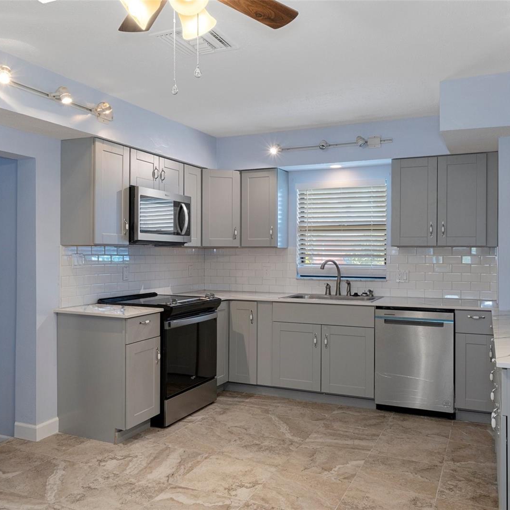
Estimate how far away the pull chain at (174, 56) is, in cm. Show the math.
Edges: (175, 11), (174, 95)
Physical size ~ 26.8 cm
Size in pixels = sqrt((175 - 174)**2 + (95 - 11)**2) = 84 px
Focal length ~ 470 px
Distance from the camera = focal length * physical size / size in pixels = 470 * 26.8 / 84 = 150.0 cm
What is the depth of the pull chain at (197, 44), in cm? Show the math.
Edges: (197, 13), (197, 78)
Physical size ~ 19.9 cm
Size in pixels = 78 - 13 = 65 px
Distance from the camera = focal length * physical size / size in pixels = 470 * 19.9 / 65 = 143.9 cm
